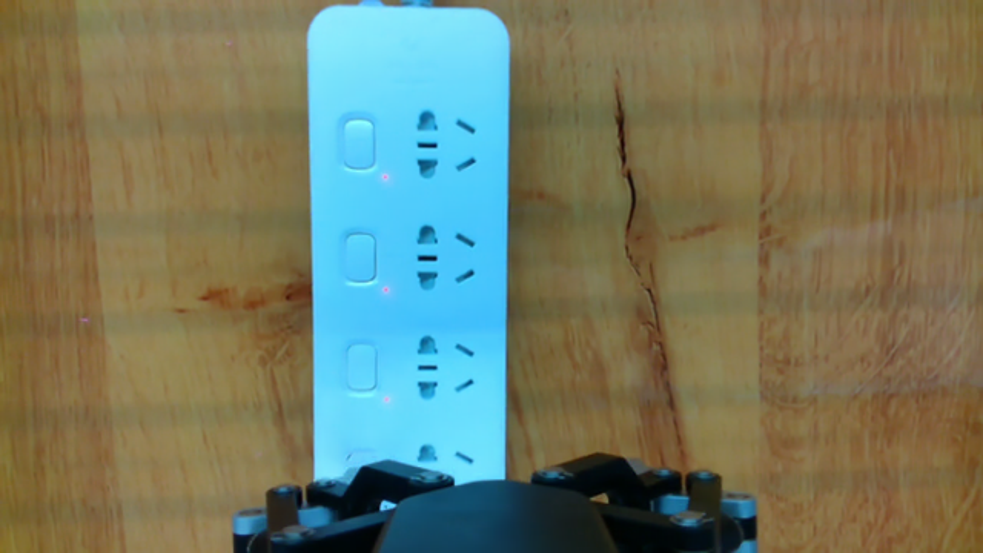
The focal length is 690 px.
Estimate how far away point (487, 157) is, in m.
0.26
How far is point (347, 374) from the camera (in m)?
0.26
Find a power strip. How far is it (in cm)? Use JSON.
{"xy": [407, 63], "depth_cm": 25.3}
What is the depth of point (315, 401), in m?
0.27
